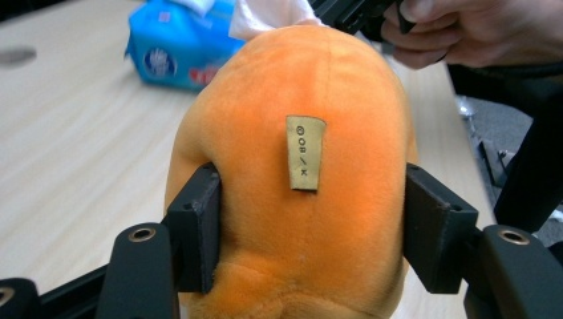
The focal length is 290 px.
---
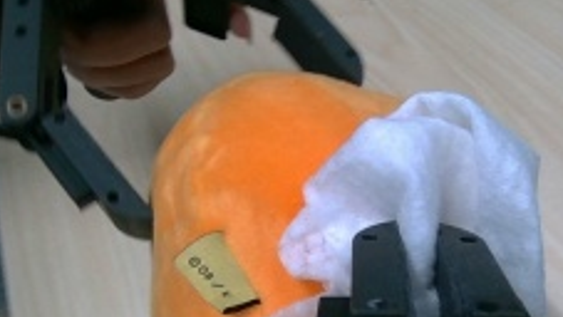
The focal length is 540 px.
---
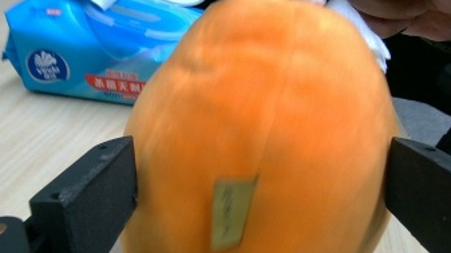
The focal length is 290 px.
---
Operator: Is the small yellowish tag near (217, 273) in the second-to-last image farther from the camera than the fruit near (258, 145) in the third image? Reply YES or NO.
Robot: YES
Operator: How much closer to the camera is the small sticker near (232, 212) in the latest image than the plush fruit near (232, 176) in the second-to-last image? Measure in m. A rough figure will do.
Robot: 0.05 m
